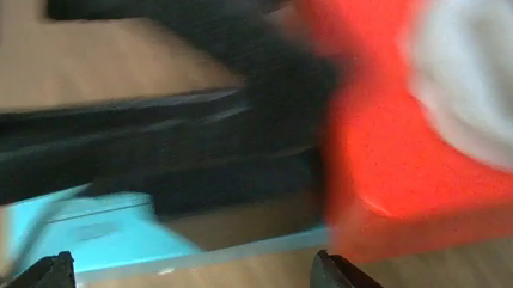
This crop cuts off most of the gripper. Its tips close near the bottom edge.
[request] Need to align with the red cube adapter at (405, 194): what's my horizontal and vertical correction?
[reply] right 1.3in / up 1.1in
